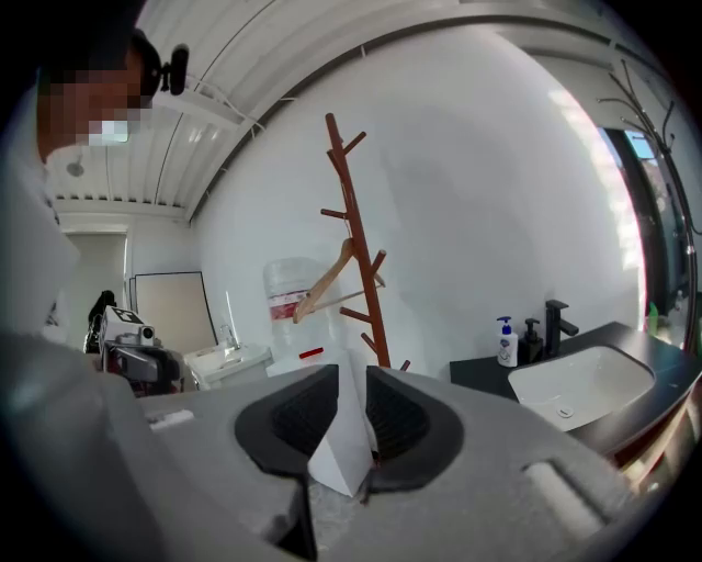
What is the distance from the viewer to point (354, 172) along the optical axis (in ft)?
2.233

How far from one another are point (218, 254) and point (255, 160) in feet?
3.262

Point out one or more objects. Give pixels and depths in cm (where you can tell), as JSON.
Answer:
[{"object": "rack", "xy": [365, 263], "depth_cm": 40.3}, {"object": "hanger", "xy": [327, 283]}]

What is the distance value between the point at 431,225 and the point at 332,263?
0.455 m

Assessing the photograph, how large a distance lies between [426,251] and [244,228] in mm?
1313

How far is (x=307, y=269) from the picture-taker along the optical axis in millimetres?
701

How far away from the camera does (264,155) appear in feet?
3.331

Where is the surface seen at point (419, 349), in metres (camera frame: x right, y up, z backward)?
(0.270, -0.268, -0.608)

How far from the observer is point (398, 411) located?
0.219ft

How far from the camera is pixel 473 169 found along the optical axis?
0.458 meters

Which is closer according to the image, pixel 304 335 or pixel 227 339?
pixel 304 335

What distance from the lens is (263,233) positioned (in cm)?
102.0

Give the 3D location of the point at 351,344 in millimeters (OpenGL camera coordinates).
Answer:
(-2, -293, -758)

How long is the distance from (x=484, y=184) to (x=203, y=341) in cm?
292.0

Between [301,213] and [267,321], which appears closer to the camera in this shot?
[301,213]

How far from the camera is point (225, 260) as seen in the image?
135.7 centimetres

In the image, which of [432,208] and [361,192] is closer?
[432,208]

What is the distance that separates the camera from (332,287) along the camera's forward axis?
0.763 metres
